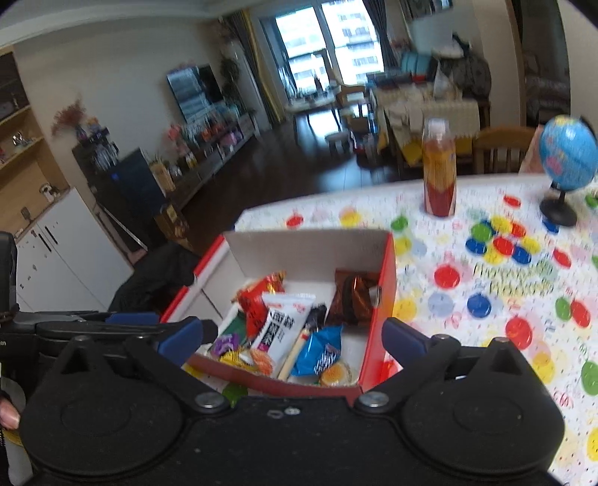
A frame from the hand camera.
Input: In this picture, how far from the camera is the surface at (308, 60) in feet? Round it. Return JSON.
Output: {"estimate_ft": 13}
